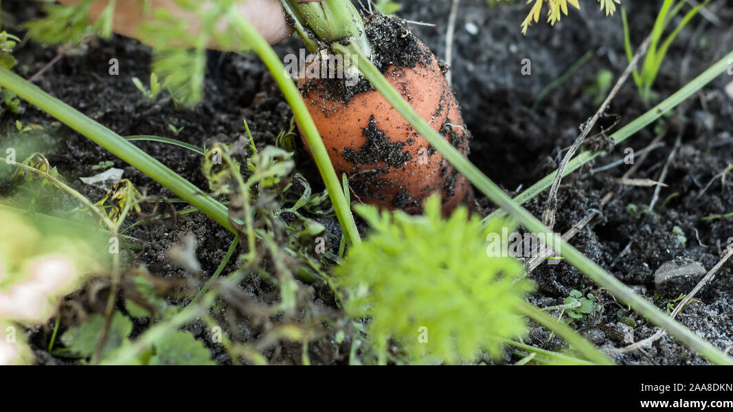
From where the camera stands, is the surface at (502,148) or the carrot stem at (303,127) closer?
The carrot stem at (303,127).
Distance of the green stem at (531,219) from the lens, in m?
0.284 m.
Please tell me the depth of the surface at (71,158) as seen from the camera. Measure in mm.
366 mm.
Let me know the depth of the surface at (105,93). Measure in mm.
404 mm.
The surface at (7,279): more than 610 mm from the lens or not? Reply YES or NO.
NO.
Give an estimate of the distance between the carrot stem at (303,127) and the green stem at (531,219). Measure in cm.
7.1 cm.
